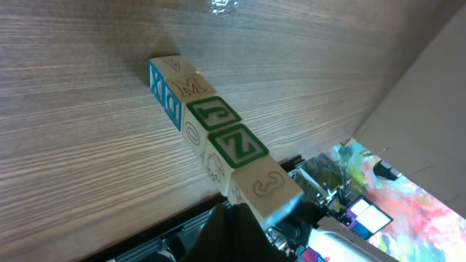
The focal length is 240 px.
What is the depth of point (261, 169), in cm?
13.9
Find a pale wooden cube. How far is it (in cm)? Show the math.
Pixel: (263, 188)
Edge pixels: (241, 169), (287, 215)
Span in the image = sqrt((287 - 241)^2 + (215 - 169)^2) = 65 px
Actual span: about 3.8 cm
Distance = focal length * actual span / span in the image = 240 * 3.8 / 65 = 14.0 cm
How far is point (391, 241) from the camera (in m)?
2.258
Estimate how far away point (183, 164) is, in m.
0.322
